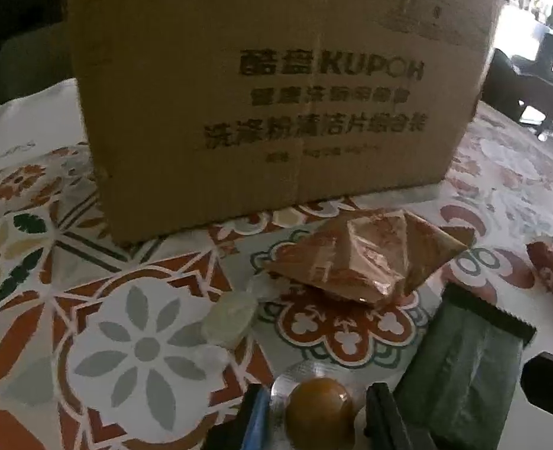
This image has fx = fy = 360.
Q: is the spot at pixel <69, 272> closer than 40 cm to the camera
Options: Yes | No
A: Yes
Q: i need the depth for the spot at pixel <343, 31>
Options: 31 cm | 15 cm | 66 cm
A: 15 cm
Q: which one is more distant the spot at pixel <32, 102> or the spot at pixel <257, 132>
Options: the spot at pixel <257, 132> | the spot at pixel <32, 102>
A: the spot at pixel <32, 102>
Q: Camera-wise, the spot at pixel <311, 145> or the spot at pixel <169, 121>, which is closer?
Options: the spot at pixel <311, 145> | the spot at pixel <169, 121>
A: the spot at pixel <169, 121>
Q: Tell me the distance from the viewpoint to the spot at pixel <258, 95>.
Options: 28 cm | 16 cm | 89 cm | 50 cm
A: 16 cm
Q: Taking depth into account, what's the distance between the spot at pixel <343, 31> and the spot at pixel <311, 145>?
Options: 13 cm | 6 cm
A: 6 cm
